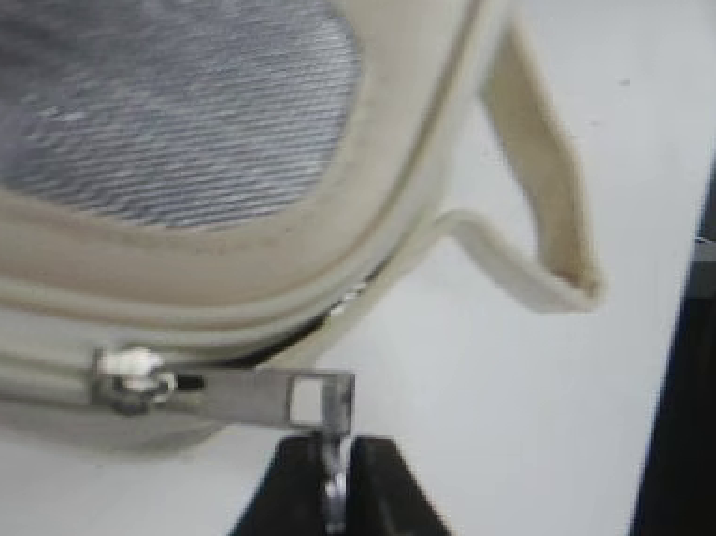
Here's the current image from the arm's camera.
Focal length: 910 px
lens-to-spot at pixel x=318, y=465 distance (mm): 107
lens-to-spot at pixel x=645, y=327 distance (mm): 322
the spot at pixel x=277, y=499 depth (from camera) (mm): 98
